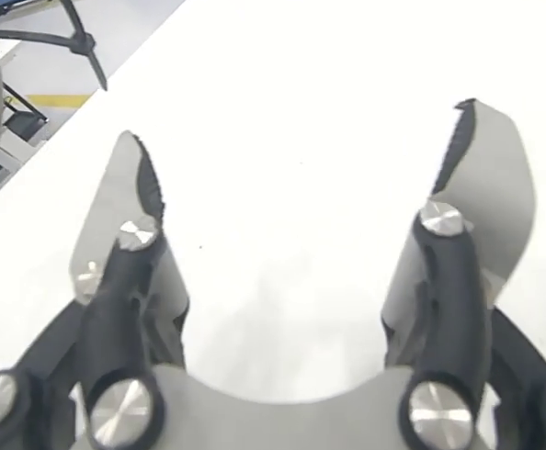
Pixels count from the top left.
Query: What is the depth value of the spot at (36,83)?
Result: Approx. 257.0 centimetres
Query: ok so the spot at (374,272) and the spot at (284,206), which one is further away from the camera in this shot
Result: The spot at (284,206)
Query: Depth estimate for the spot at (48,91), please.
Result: Approx. 240.6 centimetres
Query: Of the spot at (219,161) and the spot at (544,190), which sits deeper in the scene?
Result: The spot at (219,161)
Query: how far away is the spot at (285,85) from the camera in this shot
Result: Approx. 34.9 centimetres
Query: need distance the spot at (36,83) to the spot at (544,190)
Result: Approx. 301.0 centimetres
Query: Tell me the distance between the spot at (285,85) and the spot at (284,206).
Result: Approx. 12.8 centimetres
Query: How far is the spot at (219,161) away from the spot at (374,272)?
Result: Approx. 16.5 centimetres
